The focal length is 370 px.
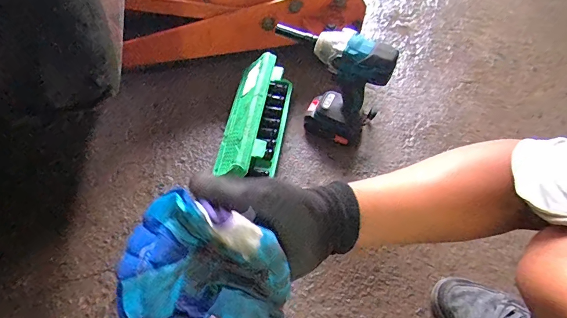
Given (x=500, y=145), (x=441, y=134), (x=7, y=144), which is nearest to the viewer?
(x=500, y=145)

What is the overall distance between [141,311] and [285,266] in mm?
106

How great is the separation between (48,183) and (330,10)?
64.7 centimetres

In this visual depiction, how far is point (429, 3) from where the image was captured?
98.0 centimetres

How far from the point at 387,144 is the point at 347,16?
0.961 ft

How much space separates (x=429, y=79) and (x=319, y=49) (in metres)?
0.370

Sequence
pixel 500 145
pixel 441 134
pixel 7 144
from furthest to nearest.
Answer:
1. pixel 441 134
2. pixel 7 144
3. pixel 500 145

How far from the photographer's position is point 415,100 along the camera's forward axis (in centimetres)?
82.2

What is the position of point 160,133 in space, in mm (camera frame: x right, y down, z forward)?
(-258, -53, 780)

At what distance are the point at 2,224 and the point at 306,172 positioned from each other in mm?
533

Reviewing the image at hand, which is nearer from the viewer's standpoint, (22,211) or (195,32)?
(22,211)

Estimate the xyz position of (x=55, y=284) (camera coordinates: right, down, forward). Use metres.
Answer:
(-0.384, 0.211, 0.623)

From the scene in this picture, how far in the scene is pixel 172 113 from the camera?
805 mm

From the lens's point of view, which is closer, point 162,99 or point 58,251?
point 58,251

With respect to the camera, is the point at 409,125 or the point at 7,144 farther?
the point at 409,125

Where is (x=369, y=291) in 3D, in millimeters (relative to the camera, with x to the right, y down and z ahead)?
(144, 222, 625)

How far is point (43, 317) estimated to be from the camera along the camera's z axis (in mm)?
591

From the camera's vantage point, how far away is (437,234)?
34.6cm

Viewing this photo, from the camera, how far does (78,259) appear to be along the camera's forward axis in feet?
2.132

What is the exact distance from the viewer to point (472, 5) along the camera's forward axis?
986mm

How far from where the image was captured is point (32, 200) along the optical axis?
651mm

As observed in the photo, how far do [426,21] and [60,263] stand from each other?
96.8cm

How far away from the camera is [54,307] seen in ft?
1.986
